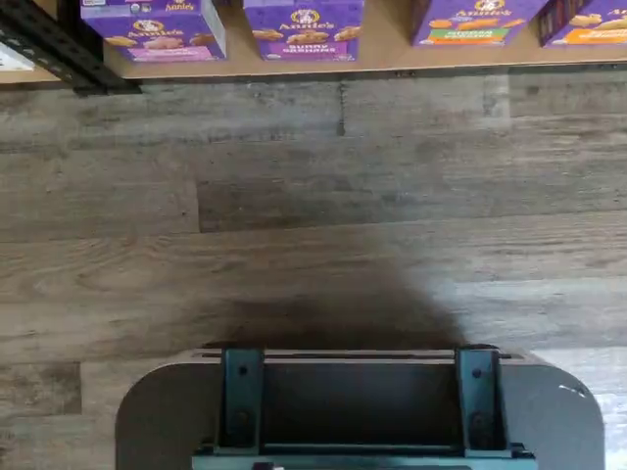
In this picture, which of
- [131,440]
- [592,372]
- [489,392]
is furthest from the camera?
[592,372]

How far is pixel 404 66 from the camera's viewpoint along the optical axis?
871mm

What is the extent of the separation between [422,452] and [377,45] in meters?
0.583

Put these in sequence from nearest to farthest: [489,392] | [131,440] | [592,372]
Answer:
[489,392]
[131,440]
[592,372]

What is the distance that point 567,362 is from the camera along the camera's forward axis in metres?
0.930

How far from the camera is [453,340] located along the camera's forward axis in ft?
3.065

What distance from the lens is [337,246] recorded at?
93.8cm

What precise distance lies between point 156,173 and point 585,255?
69.1 centimetres

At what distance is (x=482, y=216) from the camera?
937 millimetres

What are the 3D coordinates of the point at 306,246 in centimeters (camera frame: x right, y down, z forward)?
(-2.5, 0.1, 93.9)

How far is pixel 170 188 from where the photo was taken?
3.104 ft

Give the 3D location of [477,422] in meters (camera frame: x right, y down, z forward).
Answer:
(0.149, 0.169, 0.567)

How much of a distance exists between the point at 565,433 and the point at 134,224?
68.3 cm

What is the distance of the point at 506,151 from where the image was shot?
3.083ft

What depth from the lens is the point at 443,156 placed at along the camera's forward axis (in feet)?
3.084

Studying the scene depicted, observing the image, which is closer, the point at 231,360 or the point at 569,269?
the point at 231,360

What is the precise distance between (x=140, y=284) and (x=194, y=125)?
0.878ft

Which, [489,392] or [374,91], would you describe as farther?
[374,91]

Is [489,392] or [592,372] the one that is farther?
[592,372]

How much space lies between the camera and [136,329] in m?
0.944

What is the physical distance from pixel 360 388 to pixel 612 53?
2.100 ft

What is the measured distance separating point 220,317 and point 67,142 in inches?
14.68

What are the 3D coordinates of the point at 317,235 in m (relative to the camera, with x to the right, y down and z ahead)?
(-0.006, -0.016, 0.939)
